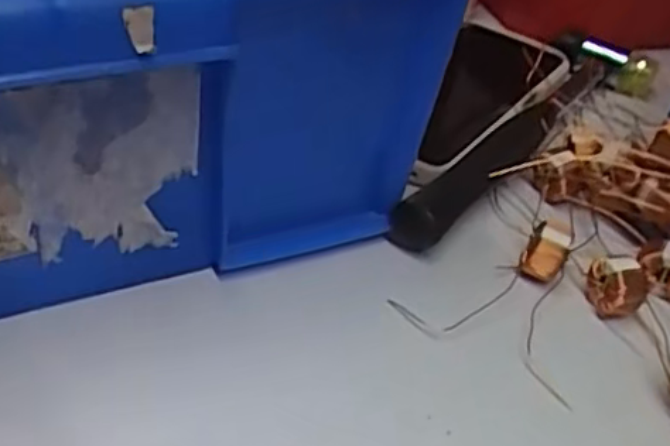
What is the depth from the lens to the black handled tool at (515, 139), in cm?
40.2
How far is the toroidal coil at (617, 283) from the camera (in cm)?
32.8
